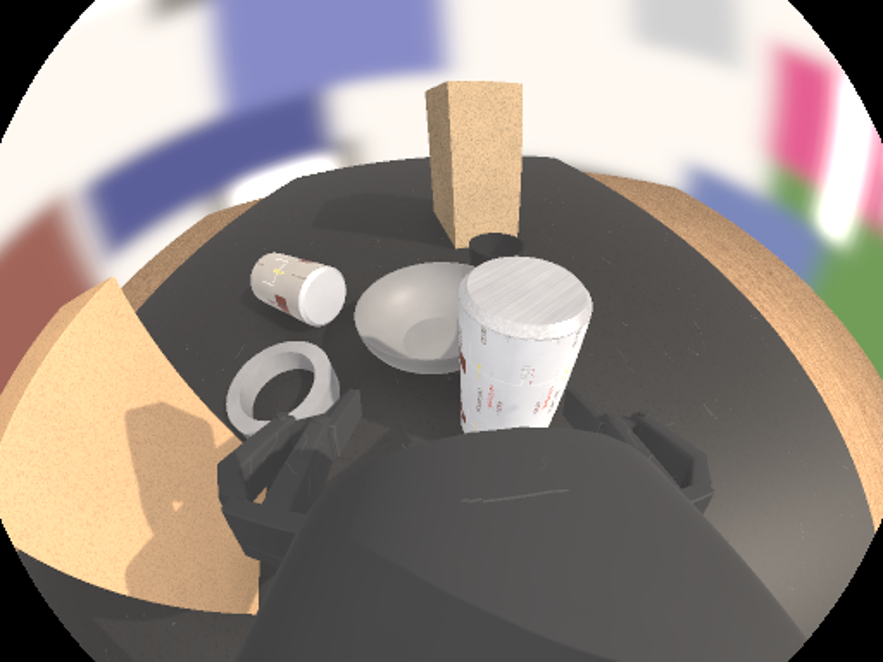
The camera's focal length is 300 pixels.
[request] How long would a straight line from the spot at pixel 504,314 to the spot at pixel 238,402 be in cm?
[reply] 22.8cm.
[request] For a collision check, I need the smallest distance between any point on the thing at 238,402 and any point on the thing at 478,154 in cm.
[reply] 25.7cm.
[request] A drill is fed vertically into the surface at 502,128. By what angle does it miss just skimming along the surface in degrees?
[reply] 0 deg.
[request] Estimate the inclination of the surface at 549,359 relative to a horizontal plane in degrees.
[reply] 90 deg.
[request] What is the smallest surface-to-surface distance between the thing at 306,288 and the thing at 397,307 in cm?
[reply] 5.0cm.
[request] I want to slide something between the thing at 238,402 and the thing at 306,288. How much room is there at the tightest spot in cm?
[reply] 2.9cm.
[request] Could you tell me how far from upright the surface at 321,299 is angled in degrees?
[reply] 0 deg.
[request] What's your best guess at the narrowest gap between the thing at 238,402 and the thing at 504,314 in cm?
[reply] 10.4cm.
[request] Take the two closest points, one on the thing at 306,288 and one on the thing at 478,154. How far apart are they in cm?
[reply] 17.9cm.
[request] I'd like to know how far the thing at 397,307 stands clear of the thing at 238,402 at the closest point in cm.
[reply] 3.5cm.
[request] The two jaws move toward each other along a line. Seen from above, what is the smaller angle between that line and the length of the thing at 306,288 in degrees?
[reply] 30 deg.
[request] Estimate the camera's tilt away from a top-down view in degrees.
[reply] 48 deg.
